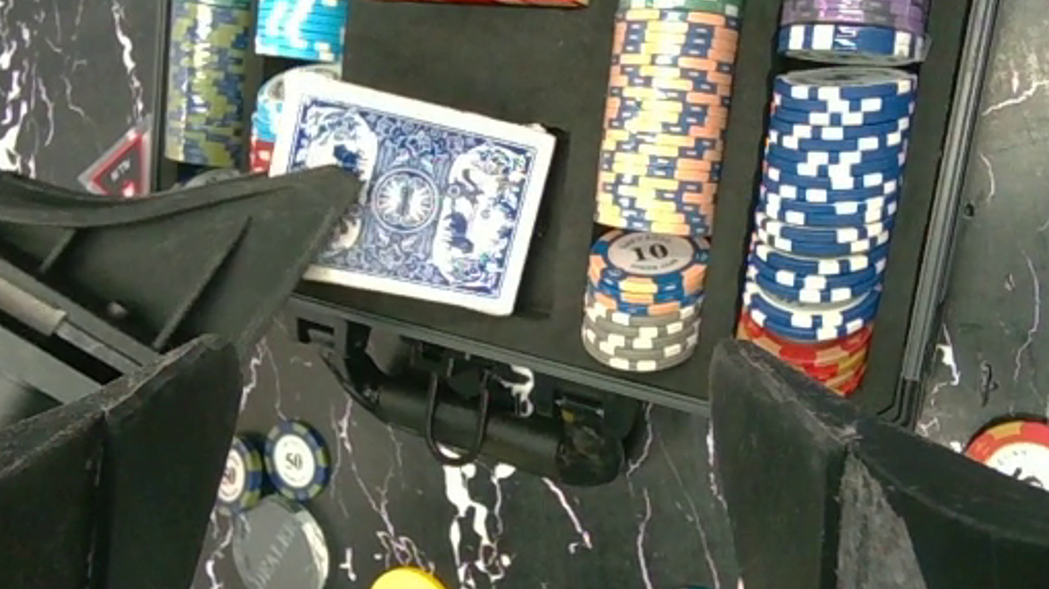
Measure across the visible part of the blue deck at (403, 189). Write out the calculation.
True size ≈ 6.9 cm
Edges: (380, 290), (424, 104)
Apparent size = √((424 - 380)² + (290 - 104)²) = 191 px
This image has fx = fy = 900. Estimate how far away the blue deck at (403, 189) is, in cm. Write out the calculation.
Distance from the camera = focal length × true size / apparent size = 900 × 6.9 / 191 = 32.5 cm
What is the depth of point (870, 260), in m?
0.254
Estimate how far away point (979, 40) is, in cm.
24.2
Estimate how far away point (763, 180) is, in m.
0.268
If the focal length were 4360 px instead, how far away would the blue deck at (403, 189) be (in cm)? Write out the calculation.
Distance from the camera = focal length × true size / apparent size = 4360 × 6.9 / 191 = 157.5 cm
